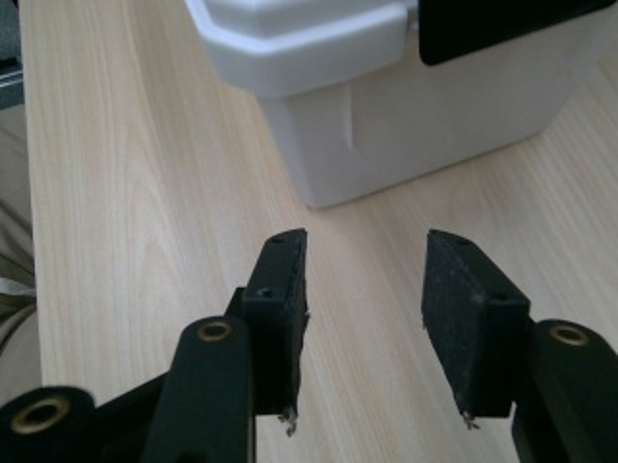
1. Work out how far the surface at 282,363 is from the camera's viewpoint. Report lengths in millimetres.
75 mm
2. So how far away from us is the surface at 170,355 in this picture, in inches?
8.8 in
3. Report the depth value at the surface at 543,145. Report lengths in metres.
0.243 m
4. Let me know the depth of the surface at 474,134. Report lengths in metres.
0.211 m
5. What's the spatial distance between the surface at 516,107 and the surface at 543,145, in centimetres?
6.1 cm
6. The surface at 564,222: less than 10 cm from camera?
no
